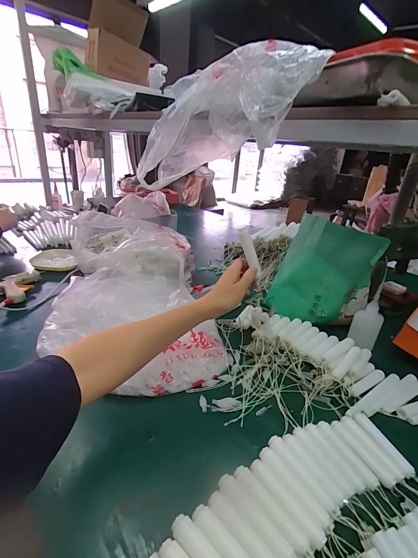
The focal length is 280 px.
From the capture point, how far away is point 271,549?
0.26 m

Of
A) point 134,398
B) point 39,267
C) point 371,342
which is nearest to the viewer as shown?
point 134,398

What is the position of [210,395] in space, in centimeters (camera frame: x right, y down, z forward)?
(0.2, 18.6, 45.0)

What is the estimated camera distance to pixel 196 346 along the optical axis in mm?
501

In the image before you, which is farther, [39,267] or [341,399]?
[39,267]

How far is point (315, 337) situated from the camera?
567 millimetres

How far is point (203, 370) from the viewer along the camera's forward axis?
481 mm

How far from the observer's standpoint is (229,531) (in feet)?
0.88

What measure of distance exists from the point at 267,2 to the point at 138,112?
0.41 m

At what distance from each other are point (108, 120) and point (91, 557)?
1.00m

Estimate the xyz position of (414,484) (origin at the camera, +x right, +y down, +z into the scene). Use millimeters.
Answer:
(248, 247, 341)

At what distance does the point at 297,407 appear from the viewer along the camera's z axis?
1.456ft

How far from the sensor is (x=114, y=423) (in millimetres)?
401

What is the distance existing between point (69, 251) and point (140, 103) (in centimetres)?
51.6

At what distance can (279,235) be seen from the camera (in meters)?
0.88

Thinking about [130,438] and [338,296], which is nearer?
[130,438]

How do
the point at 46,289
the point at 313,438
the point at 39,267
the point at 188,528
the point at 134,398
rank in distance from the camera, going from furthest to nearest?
the point at 39,267, the point at 46,289, the point at 134,398, the point at 313,438, the point at 188,528

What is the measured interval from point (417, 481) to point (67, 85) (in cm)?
126.3

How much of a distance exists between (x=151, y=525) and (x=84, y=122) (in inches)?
47.38

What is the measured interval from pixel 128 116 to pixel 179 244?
1.383 ft

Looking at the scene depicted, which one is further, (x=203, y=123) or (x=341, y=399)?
(x=203, y=123)

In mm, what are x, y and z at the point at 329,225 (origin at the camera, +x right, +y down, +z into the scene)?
(233, -104, 548)

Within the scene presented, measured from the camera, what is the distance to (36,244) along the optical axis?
3.401 feet
